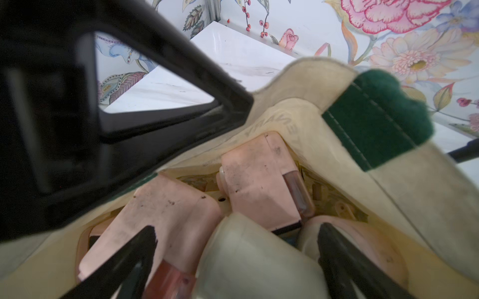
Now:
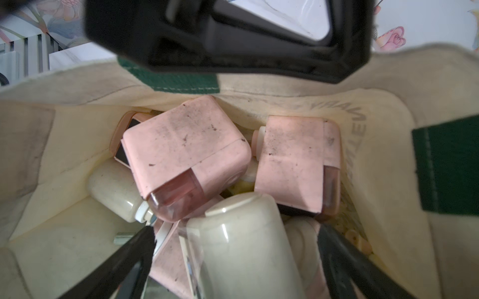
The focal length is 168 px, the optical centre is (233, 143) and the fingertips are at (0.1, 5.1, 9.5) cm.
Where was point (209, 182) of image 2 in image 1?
[187, 261]
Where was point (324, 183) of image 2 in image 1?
[290, 191]
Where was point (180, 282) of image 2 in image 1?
out of view
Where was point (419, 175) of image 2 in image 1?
[345, 147]
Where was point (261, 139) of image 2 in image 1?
[224, 180]
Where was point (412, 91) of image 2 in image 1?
[303, 90]
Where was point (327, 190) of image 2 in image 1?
[296, 195]
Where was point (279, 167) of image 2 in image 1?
[249, 199]
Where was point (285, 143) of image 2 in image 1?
[244, 173]
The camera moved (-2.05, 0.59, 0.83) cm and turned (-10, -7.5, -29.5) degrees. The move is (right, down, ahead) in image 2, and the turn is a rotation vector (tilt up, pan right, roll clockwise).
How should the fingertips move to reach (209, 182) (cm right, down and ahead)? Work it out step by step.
In image 1: (187, 261)
Lens distortion: small, but non-square pixels can throw off triangulation
Estimated depth ≈ 10.7 cm
Right of the camera ≈ -1.6 cm
Down from the camera ≈ 2.3 cm
Offset = (right, down, depth) − fingertips = (-1.6, 2.3, 10.7) − (0.1, 5.1, 9.5) = (-1.7, -2.8, 1.2) cm
Between the fingers? no
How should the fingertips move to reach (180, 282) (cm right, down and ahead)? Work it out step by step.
In image 1: out of view, so can't triangulate
Estimated depth ≈ 12.3 cm
Right of the camera ≈ -3.9 cm
Down from the camera ≈ 9.6 cm
Offset = (right, down, depth) − fingertips = (-3.9, 9.6, 12.3) − (0.1, 5.1, 9.5) = (-4.0, 4.5, 2.8) cm
Between the fingers? no
